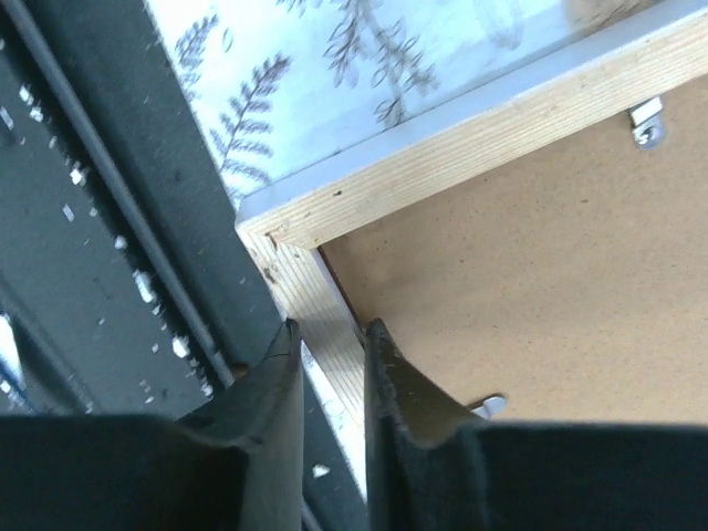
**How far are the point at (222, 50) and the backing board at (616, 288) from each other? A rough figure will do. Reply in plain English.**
That's roughly 140 millimetres.

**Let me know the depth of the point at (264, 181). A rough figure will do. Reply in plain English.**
I'd say 139 millimetres.

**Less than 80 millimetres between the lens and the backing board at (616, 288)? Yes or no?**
No.

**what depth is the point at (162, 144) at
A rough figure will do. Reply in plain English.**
It's about 132 millimetres away.

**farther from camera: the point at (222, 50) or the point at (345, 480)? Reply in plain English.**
The point at (345, 480).

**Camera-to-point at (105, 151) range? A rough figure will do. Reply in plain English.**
It's 131 millimetres away.

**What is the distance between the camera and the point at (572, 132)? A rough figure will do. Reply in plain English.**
126 millimetres or so.

